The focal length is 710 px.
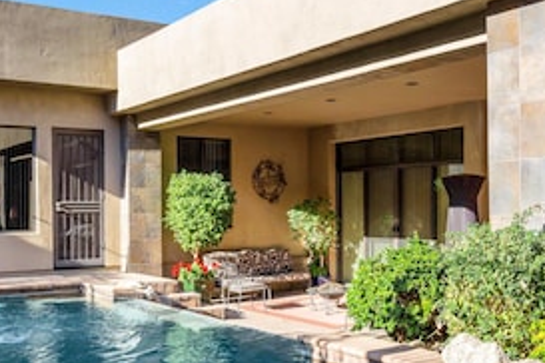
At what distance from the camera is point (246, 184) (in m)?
15.0

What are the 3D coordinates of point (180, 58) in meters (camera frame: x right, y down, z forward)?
(-1.41, -1.88, 10.98)

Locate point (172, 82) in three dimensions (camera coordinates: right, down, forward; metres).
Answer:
(-1.57, -1.54, 11.16)

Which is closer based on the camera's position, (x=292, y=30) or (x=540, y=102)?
(x=540, y=102)

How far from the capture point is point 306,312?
10.6 meters

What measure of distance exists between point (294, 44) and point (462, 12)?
7.56ft

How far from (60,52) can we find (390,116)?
606 cm

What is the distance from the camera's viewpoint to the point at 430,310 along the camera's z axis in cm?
684

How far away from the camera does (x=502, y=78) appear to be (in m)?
6.18

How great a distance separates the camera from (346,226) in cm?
1495

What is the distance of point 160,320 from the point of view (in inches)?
377

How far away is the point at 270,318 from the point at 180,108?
13.5ft

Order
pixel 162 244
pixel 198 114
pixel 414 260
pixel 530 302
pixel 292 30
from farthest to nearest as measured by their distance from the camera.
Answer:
pixel 162 244, pixel 198 114, pixel 292 30, pixel 414 260, pixel 530 302

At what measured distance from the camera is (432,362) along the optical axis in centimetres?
617

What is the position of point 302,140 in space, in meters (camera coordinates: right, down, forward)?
(0.66, -0.89, 15.77)

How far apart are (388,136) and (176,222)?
170 inches

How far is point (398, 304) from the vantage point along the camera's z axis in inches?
276

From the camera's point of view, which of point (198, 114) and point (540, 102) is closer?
point (540, 102)

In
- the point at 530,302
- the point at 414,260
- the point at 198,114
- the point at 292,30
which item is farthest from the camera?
the point at 198,114

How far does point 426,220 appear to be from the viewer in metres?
13.1

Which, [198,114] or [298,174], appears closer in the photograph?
[198,114]

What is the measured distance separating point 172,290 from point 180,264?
1.60 meters

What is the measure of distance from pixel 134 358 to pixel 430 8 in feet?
15.2
